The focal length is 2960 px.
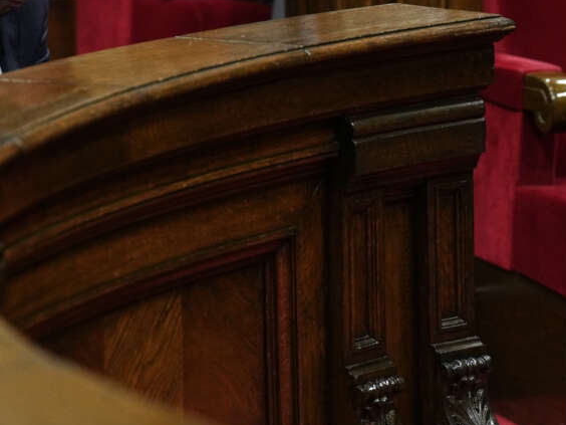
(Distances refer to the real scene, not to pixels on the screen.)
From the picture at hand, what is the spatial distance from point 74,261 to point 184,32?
511 centimetres

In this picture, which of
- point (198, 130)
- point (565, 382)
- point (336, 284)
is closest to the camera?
point (198, 130)

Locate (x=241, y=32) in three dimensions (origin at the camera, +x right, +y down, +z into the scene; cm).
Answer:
(-5, -22, 359)

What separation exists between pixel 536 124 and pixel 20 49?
4.33 ft

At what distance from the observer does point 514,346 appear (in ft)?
18.8

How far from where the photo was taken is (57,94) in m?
2.80

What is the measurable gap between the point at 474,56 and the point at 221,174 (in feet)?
2.34

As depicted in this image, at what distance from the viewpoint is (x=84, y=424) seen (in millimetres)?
1373

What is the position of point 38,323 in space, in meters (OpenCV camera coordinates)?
(-0.22, 0.10, 2.72)

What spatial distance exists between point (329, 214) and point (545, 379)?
78.4 inches

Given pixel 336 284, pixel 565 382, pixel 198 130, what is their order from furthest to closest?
pixel 565 382
pixel 336 284
pixel 198 130

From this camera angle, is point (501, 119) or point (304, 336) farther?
point (501, 119)

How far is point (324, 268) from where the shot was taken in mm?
3704

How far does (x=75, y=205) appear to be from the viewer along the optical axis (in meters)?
2.80

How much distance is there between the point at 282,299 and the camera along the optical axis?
355cm

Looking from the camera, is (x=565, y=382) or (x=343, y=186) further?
(x=565, y=382)

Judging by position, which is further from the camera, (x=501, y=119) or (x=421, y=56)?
(x=501, y=119)

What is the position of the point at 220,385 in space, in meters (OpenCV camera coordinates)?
(-0.07, 0.20, 3.41)

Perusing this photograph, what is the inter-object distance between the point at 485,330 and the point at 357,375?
2.20 meters

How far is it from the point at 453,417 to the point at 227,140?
85 centimetres

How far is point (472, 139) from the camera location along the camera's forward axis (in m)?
3.90

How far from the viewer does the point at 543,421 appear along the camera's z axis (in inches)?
221

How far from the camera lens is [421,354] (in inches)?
156
